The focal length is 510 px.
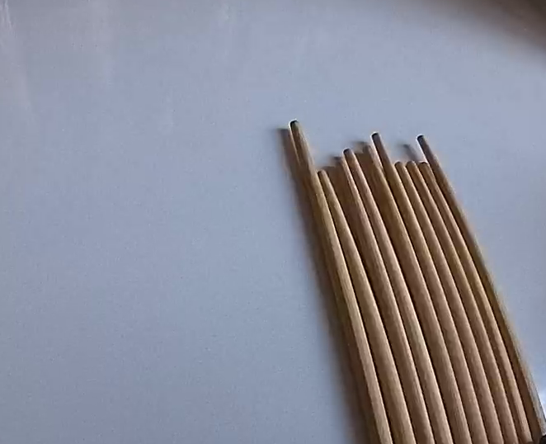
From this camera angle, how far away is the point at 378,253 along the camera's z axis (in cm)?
18.9

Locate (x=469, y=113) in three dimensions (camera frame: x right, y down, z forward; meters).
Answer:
(0.112, -0.067, 0.274)

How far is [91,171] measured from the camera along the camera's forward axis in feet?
0.633

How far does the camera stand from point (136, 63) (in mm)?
242

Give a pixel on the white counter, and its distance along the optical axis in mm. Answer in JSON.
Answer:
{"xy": [31, 293], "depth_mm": 156}

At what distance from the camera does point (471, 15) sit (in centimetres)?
37.4

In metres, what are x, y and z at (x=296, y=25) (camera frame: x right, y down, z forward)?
(0.015, -0.121, 0.292)

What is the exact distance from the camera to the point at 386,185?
213 mm

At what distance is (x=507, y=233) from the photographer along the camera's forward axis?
8.69 inches

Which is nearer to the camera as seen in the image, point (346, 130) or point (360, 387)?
point (360, 387)

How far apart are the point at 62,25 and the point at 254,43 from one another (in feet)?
0.354

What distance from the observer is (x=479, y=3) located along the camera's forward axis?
39.9cm

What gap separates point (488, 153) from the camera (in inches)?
10.05

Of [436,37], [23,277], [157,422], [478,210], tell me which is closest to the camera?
[157,422]

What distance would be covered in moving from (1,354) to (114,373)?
0.127ft

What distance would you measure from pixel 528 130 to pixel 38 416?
11.66 inches

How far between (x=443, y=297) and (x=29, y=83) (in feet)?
0.685

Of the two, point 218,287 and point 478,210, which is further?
point 478,210
